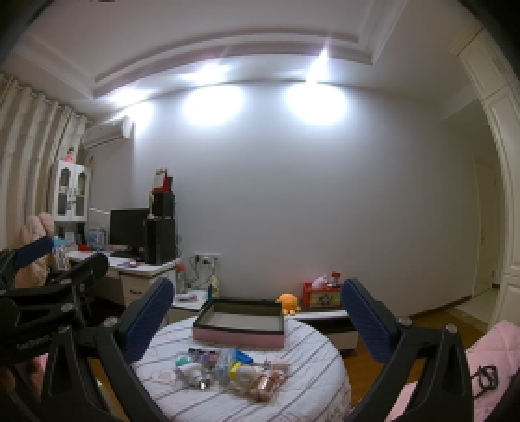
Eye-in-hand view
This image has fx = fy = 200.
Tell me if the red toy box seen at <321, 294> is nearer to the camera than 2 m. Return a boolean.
True

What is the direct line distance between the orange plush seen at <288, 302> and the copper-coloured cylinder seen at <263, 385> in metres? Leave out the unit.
1.11

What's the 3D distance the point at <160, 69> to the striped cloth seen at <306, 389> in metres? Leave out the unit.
2.41

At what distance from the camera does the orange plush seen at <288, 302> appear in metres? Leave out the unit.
1.36

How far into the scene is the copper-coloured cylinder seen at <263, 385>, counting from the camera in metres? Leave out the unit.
0.30

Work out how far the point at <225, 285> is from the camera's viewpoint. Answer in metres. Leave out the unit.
1.70

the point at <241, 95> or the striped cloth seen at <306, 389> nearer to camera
striped cloth seen at <306, 389>

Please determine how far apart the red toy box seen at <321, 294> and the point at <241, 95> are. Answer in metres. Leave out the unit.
1.97

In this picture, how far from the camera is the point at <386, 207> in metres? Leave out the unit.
1.60

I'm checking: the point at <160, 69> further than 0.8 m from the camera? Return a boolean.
True

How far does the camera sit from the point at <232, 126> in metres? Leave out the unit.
1.73

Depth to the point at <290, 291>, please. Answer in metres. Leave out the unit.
1.65

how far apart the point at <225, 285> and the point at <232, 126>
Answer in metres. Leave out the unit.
1.45

